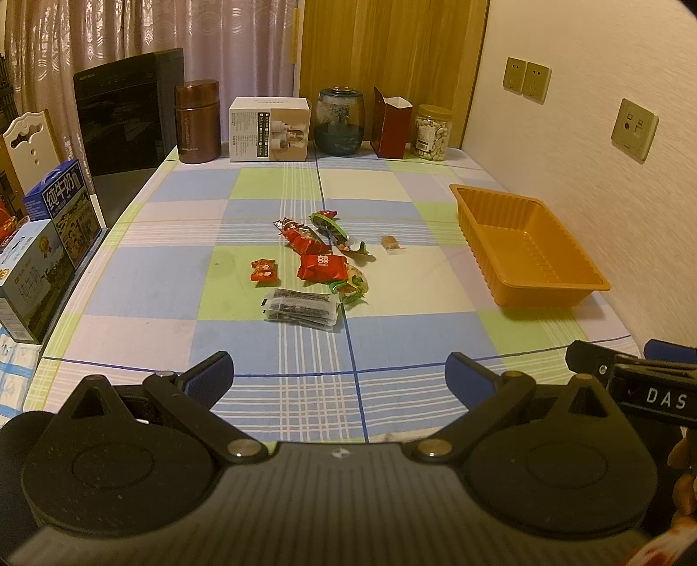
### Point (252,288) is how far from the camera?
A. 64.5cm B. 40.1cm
B

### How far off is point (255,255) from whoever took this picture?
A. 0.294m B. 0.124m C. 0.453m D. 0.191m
C

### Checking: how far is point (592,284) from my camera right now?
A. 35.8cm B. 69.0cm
A

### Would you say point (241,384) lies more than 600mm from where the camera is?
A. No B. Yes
A

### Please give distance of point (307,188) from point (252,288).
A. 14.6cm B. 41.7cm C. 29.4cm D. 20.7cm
C

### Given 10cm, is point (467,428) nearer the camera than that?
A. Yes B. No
A

